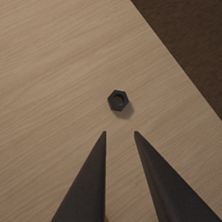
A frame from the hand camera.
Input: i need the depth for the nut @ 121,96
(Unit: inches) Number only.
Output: 8.7
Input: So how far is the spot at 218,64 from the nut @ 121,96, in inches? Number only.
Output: 56.1
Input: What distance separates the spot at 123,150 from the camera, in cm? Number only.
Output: 21.4
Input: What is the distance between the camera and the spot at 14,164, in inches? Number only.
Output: 7.8
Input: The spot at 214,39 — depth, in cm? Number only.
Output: 134.8
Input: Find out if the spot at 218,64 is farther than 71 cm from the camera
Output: Yes
